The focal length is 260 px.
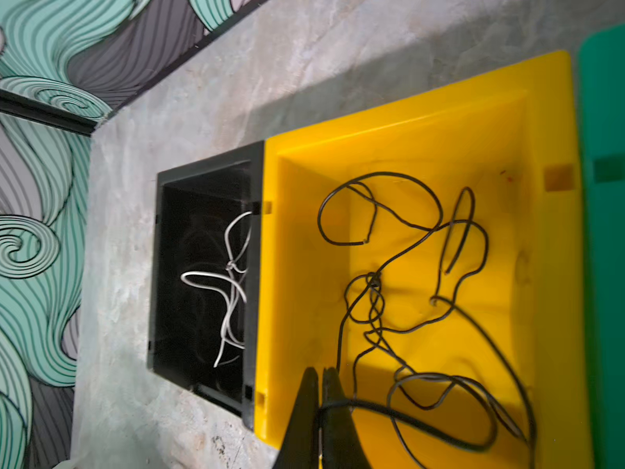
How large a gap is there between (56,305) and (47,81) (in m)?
0.411

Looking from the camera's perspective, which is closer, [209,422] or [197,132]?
[209,422]

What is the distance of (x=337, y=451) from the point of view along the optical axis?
0.061 m

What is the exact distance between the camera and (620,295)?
62 mm

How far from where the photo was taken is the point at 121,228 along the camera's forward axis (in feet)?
1.484

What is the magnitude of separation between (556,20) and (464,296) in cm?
14.3

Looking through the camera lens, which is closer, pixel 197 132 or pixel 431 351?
pixel 431 351

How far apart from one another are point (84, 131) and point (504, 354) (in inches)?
32.11

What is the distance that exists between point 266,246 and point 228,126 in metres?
0.207

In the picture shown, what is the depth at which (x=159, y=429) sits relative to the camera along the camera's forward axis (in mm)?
344

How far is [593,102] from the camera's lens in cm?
6.7

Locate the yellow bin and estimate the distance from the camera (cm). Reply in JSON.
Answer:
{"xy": [440, 121], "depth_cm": 9.2}

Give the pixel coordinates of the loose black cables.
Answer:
(411, 248)

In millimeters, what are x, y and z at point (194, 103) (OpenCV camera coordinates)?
(-150, -156, 337)

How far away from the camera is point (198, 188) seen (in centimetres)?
21.4

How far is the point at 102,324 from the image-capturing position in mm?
480

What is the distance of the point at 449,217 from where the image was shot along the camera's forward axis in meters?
0.153

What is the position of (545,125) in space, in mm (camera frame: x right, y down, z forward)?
(67, -29, 73)

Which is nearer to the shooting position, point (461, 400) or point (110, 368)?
point (461, 400)
